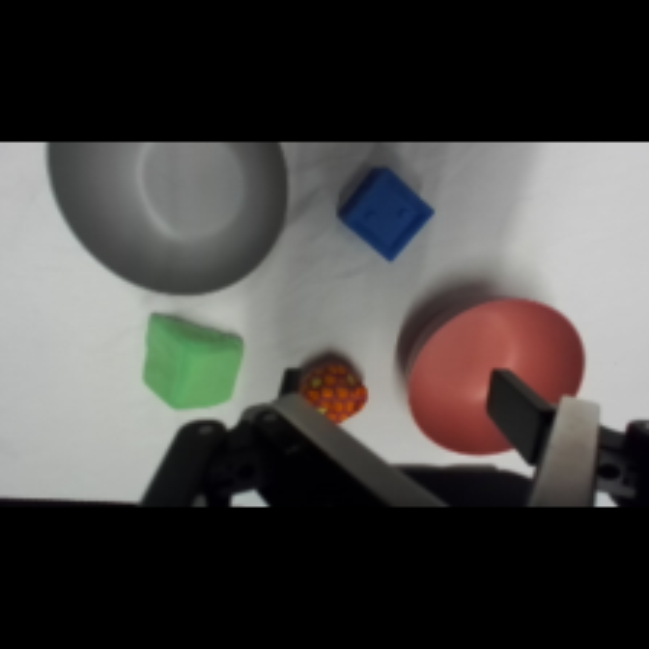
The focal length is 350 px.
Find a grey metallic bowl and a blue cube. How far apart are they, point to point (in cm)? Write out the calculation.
Grey metallic bowl: at (166, 210), depth ~ 32.7 cm
Blue cube: at (386, 212), depth ~ 29.6 cm
Offset across the image ~ 20.0 cm
Depth offset = 32.7 - 29.6 = 3.1 cm
Total distance = sqrt(offset across the image**2 + depth offset**2) = sqrt(20.0**2 + 3.1**2) = 20.2 cm
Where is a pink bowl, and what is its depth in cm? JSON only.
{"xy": [456, 369], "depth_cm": 40.4}
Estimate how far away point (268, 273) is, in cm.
35.6
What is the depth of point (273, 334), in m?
0.38
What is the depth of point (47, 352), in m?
0.37
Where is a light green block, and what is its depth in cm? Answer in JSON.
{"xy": [192, 360], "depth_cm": 33.6}
